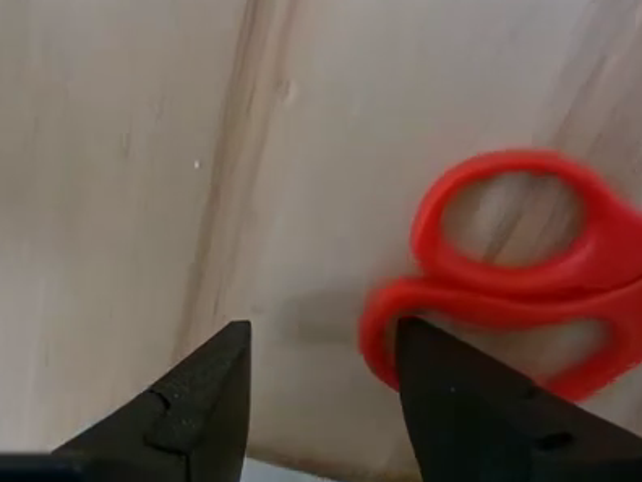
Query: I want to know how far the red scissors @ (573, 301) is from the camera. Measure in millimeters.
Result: Approximately 106 millimeters
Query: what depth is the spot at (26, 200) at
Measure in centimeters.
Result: Approximately 10.7 centimeters
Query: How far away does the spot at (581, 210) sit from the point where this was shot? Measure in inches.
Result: Approximately 4.1 inches
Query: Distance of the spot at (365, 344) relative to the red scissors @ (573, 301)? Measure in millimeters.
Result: Approximately 41 millimeters
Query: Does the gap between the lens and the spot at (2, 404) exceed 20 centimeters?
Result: No
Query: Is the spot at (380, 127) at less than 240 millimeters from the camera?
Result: Yes
